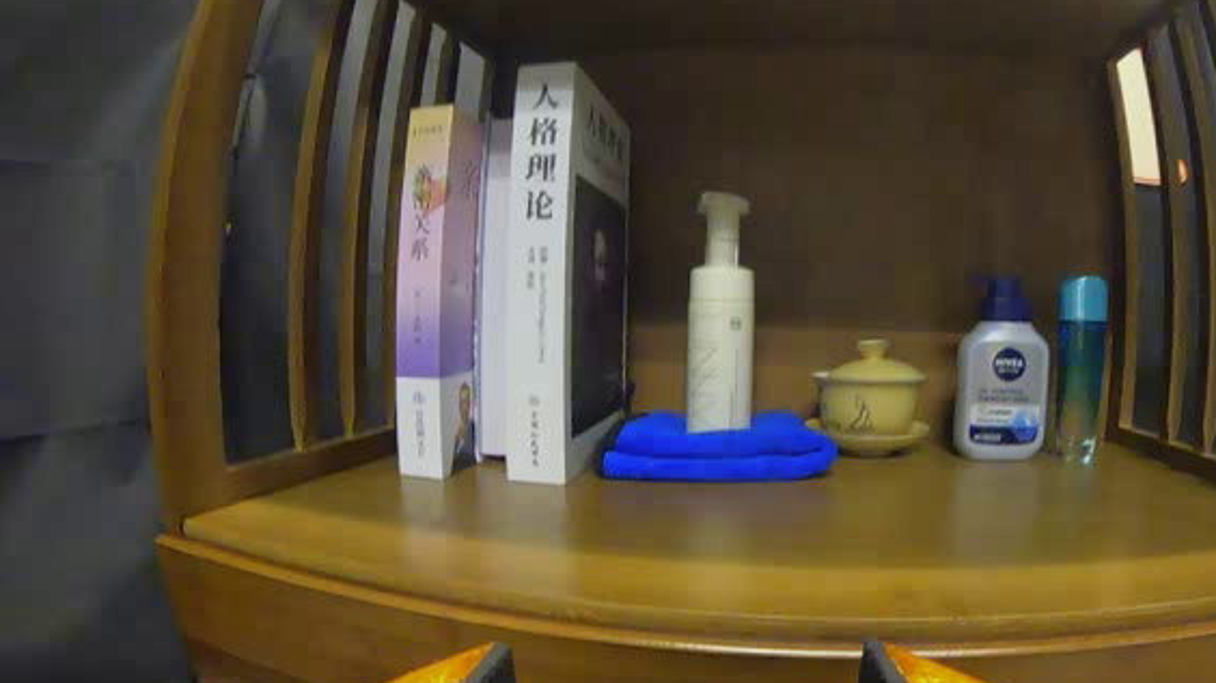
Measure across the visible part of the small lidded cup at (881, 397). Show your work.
Real size ≈ 7.0 cm
Opposite edges: (819, 400), (924, 395)
Size in pixels = √((924 − 819)² + (400 − 395)²) = 105 px
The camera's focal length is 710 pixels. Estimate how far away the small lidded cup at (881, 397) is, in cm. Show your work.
Depth = focal length × real size / size in pixels = 710 × 7.0 / 105 = 47.3 cm
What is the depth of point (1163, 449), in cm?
41.2
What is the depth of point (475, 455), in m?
0.41
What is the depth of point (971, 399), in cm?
44.3
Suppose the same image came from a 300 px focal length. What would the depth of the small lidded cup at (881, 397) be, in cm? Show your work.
Depth = focal length × real size / size in pixels = 300 × 7.0 / 105 = 20.0 cm
